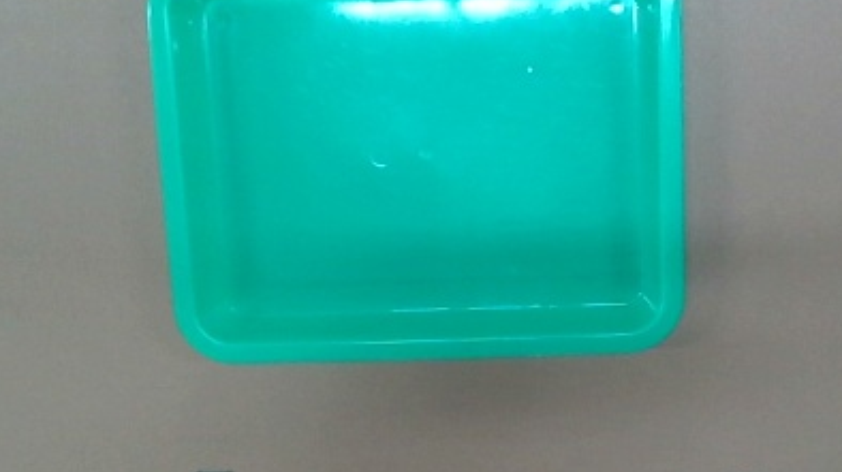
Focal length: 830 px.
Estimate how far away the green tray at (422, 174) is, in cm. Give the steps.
Physical span ≈ 33.5 cm
Opposite edges: (159, 160), (685, 140)
Apparent span = sqrt((685 - 159)^2 + (160 - 140)^2) = 526 px
Distance from the camera = focal length * physical span / apparent span = 830 * 33.5 / 526 = 52.9 cm
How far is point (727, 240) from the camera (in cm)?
56.1
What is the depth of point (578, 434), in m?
0.58
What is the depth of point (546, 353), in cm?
54.1
